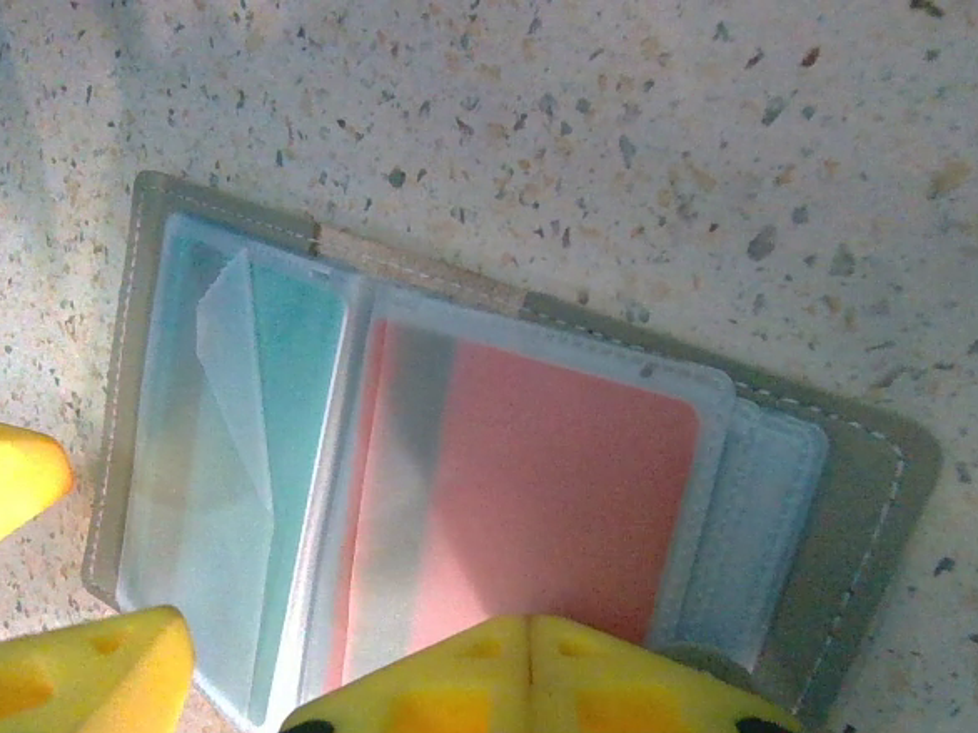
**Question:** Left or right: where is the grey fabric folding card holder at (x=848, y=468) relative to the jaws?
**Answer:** right

